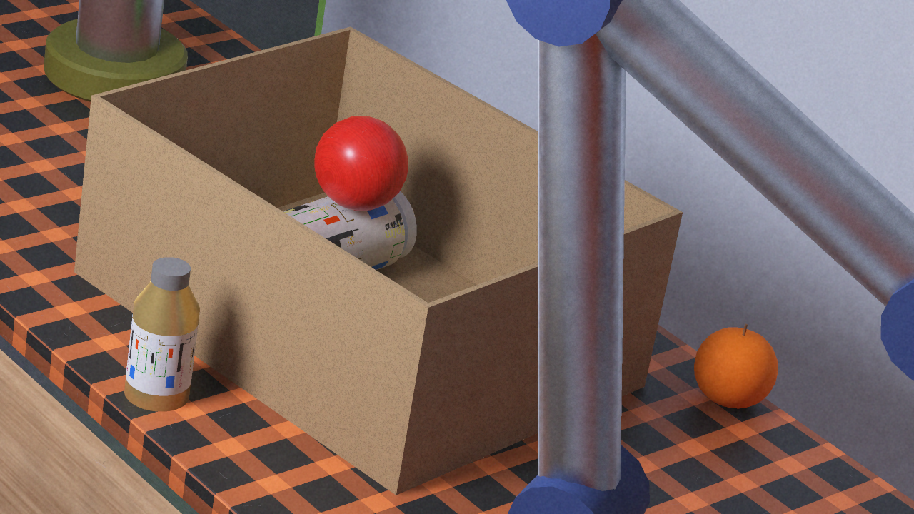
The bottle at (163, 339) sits 2.10 meters from the camera.
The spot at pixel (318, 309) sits 2.09 meters from the camera.
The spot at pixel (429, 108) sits 2.38 meters from the camera.
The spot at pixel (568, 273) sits 1.80 meters from the camera.
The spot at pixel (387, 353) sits 2.05 meters from the camera.
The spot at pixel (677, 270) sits 2.84 meters from the camera.
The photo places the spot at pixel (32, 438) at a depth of 1.84 meters.
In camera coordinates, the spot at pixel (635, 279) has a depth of 2.20 meters.
